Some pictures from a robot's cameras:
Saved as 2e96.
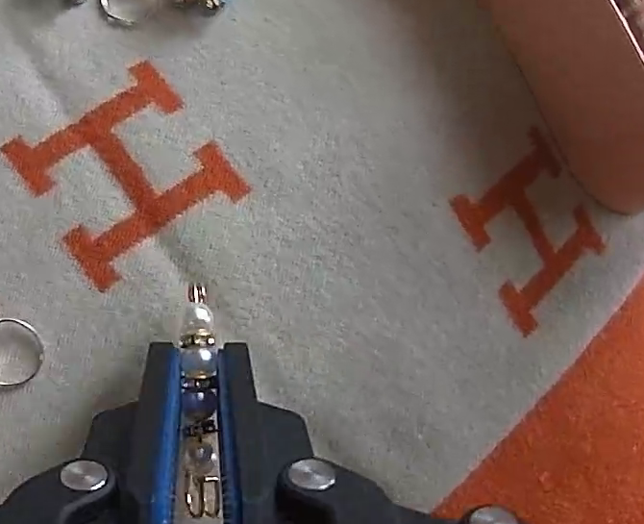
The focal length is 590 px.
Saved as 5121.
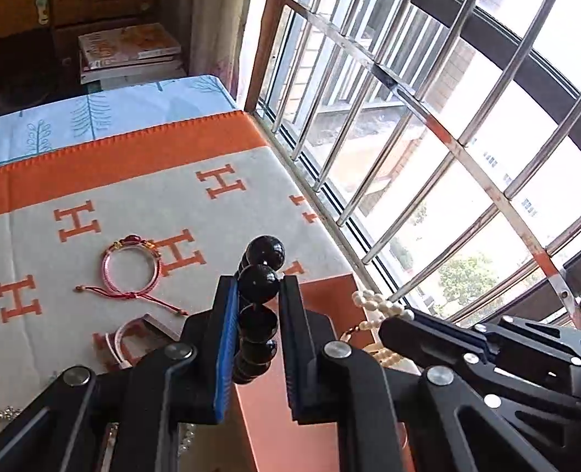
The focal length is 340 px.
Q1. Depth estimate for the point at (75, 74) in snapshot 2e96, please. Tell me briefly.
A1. 13.6cm.

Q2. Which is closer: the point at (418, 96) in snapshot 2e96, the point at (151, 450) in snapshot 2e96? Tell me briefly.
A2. The point at (151, 450) in snapshot 2e96, it seems.

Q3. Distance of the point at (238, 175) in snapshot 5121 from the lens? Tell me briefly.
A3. Depth: 41.1cm.

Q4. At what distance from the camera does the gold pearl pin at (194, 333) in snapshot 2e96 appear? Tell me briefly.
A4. 13.2cm or so.

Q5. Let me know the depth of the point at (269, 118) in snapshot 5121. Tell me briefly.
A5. Around 101.8cm.

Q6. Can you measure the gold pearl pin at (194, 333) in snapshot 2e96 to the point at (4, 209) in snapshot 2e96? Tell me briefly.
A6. 5.5cm or so.

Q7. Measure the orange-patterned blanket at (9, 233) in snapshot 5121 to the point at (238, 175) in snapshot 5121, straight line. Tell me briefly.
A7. It's about 28.7cm.

